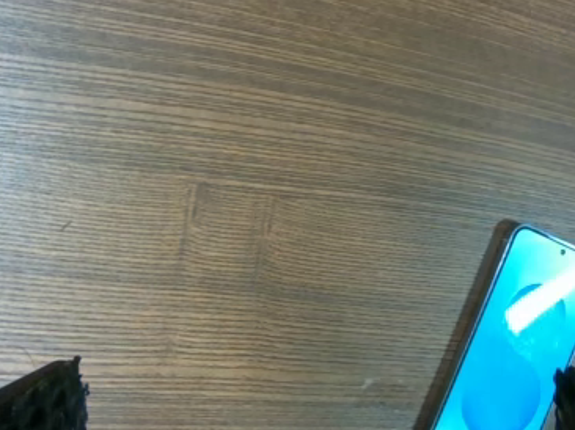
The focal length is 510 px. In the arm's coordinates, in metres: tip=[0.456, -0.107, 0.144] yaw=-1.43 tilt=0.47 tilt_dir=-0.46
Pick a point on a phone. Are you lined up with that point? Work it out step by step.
Phone: at (547, 275)
Where the gripper would land: (238, 257)
Error right in the image ≈ 0.171 m
Error up in the image ≈ -0.014 m
Image right, in the arm's axes = (cos(yaw), sin(yaw)) = (cos(-1.43), sin(-1.43)) = (0.140, -0.990)
Image up, in the arm's axes = (-sin(yaw), cos(yaw)) = (0.990, 0.140)
Move = error right × image right + error up × image up = 0.171 × (0.140, -0.990) + (-0.014) × (0.990, 0.140) = (0.010, -0.171) m
Goal = tip + move = (0.456, -0.107) + (0.010, -0.171) = (0.466, -0.278) m
Length of the move = √(0.010² + (-0.171)²) = 0.171 m
Lined up (within 0.02 m)? 0.171 ≥ 0.02, so no
